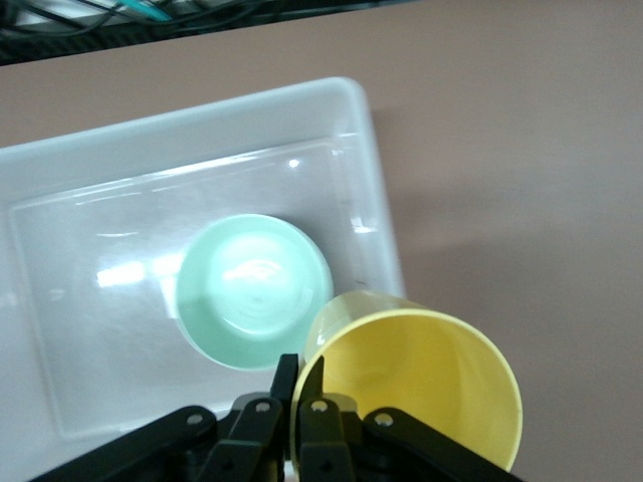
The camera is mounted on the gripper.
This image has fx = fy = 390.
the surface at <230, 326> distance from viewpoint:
34.1 centimetres
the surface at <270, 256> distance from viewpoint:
33.8 centimetres
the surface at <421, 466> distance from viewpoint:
9.3 centimetres
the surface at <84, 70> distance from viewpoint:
33.4 centimetres
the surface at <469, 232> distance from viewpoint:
34.1 centimetres
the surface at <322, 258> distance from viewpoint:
33.3 centimetres
